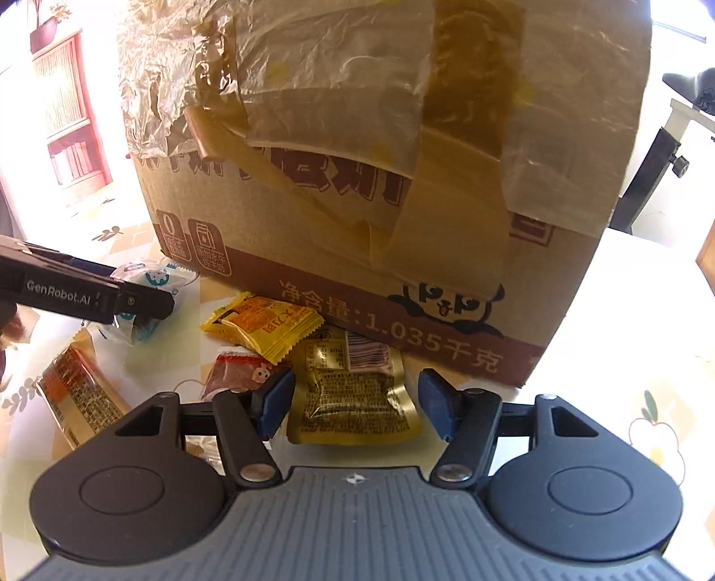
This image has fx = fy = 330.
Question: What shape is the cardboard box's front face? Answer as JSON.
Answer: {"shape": "rectangular"}

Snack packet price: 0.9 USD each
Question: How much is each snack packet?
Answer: Each snack packet costs 0.9 USD.

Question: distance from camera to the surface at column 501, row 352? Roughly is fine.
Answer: Its depth is about 15 cm.

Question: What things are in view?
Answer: A taped cardboard box, several wrapped snack packets, a patterned table surface, two gripper devices and a bookshelf are in view.

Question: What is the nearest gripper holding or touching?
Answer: It doesn't appear to be holding anything, though a gold packet lies between its open jaws.

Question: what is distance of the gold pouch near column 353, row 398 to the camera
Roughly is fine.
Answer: Roughly 13 cm from the viewpoint.

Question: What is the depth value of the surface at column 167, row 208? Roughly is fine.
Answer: The surface at column 167, row 208 sits about 20 cm away.

